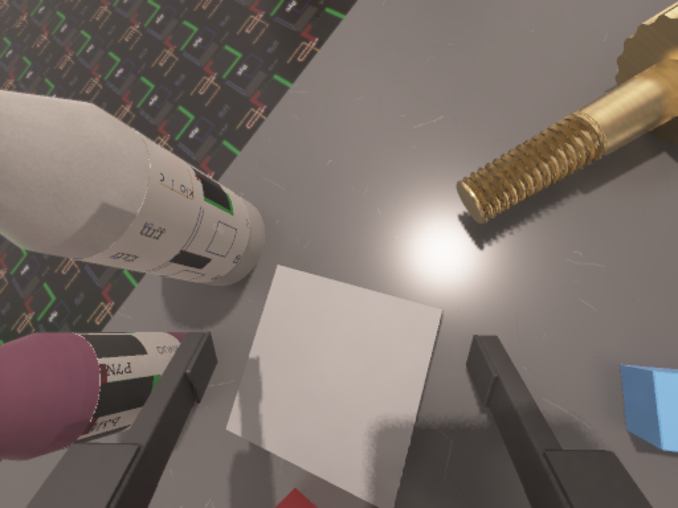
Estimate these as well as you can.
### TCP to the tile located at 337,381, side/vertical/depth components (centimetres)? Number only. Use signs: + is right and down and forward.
(-0.2, +2.7, +0.8)

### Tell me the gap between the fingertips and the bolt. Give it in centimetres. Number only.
11.7

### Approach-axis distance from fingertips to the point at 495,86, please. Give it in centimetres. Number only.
8.7

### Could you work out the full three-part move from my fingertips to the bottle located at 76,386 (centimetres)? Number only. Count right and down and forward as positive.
(-9.0, +0.2, -1.7)

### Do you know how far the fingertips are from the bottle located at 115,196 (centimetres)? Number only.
9.1

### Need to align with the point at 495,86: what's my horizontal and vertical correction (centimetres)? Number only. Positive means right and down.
(+7.3, -8.6)

